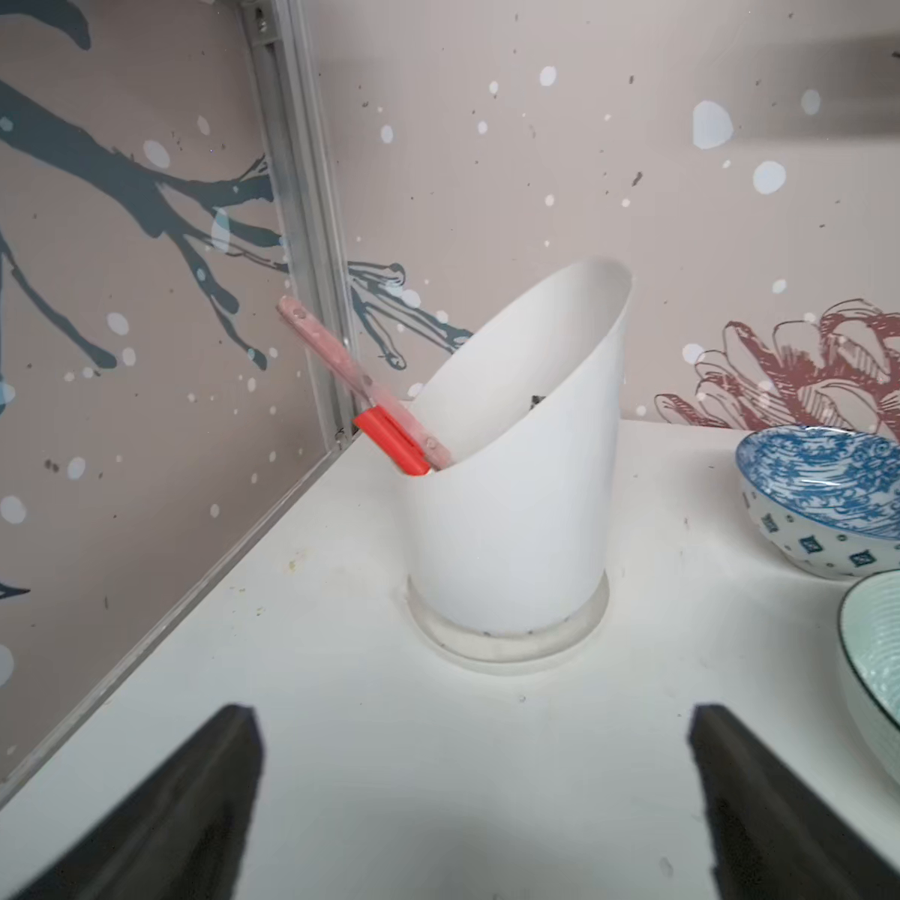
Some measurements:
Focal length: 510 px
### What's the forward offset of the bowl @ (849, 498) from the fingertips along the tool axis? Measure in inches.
8.7

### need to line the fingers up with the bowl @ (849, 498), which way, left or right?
right

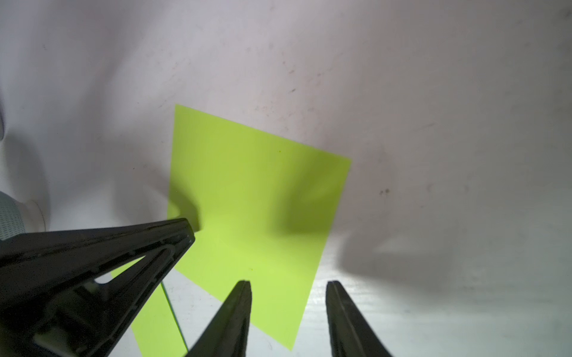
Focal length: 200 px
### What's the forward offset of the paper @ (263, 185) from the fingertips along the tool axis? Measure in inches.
1.5

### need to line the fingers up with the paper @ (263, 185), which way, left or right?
left

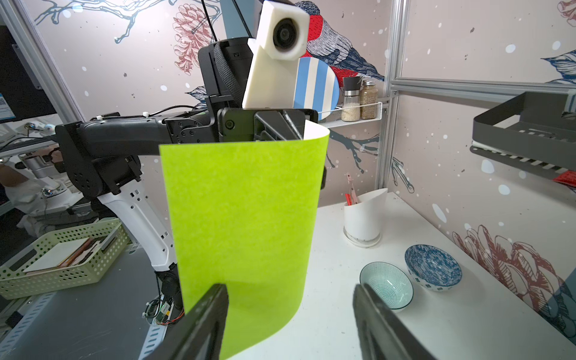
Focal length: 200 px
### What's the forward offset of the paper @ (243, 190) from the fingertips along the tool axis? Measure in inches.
0.4

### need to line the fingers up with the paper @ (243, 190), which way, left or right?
left

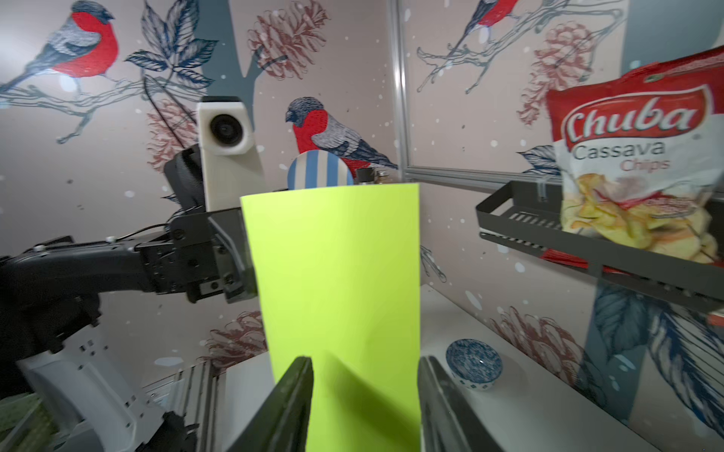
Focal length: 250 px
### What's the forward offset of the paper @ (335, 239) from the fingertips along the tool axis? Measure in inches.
0.7

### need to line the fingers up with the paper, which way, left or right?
left

